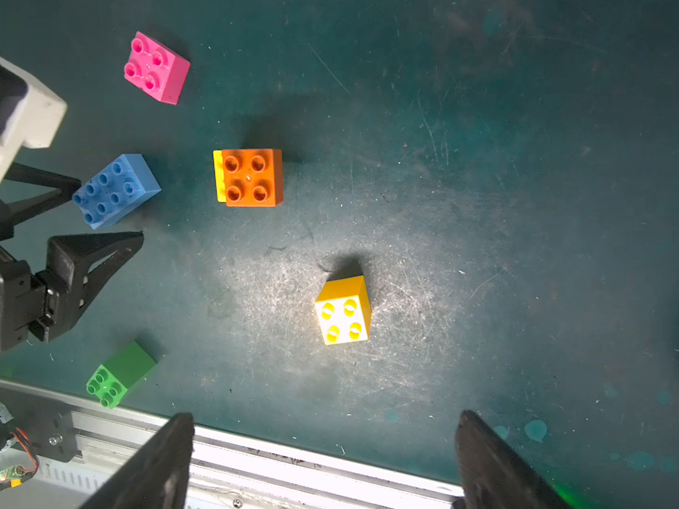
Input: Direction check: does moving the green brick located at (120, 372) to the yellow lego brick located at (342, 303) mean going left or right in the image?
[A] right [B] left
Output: [A] right
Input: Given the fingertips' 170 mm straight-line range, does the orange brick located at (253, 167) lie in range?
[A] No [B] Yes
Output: [B] Yes
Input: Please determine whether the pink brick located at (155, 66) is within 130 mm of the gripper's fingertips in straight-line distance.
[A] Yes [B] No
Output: [B] No
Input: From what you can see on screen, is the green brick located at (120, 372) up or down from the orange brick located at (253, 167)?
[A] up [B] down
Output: [B] down
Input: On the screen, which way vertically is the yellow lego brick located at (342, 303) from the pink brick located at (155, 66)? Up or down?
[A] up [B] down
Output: [B] down
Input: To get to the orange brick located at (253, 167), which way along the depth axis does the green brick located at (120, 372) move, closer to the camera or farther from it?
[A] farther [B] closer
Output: [B] closer
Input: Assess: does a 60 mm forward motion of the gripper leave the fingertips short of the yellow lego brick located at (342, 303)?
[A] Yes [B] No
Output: [A] Yes
